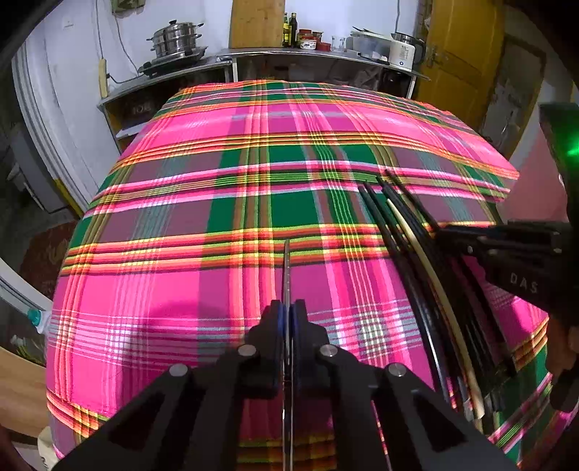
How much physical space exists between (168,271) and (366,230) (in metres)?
0.14

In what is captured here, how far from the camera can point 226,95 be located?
0.33 metres

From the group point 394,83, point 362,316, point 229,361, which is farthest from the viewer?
point 394,83

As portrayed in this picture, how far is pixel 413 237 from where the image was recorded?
15.5cm

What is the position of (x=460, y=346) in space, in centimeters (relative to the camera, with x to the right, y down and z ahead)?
(11.9, 6.7, 10.6)

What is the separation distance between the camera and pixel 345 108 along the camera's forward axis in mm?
291

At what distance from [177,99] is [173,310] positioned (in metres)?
0.45

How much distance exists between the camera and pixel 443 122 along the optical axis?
349 mm

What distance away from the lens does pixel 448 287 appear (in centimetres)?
13.1

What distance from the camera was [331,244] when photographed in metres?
0.15

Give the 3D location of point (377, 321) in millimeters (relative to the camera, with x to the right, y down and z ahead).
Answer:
(55, 44, 121)

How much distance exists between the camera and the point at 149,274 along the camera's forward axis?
0.13 metres

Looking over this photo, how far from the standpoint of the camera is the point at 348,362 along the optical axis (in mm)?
71

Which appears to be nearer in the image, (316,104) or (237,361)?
(237,361)

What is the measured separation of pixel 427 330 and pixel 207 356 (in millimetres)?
135

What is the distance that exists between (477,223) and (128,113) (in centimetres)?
147.2

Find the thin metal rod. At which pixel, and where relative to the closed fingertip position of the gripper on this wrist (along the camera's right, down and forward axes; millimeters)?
(286,268), offset (1, -23, 7)

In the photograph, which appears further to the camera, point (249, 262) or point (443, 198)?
point (443, 198)
